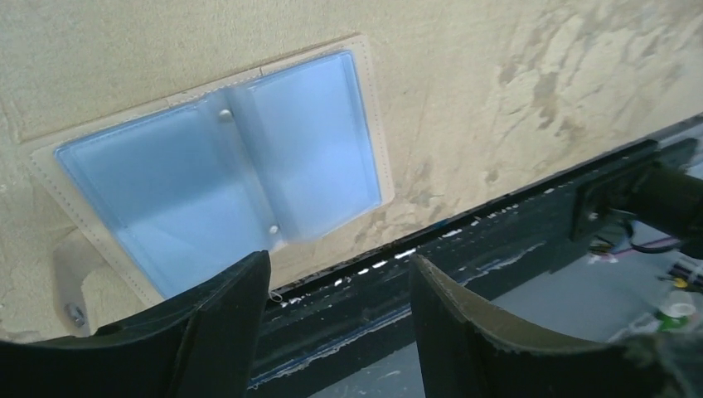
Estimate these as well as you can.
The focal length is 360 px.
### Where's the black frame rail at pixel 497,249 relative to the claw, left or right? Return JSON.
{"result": "right"}

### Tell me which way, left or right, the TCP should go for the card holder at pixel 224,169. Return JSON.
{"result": "left"}

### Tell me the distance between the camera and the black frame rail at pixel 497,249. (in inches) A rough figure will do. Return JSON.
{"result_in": 13}

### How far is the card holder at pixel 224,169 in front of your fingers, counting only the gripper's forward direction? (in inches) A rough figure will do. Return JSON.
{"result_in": 2}

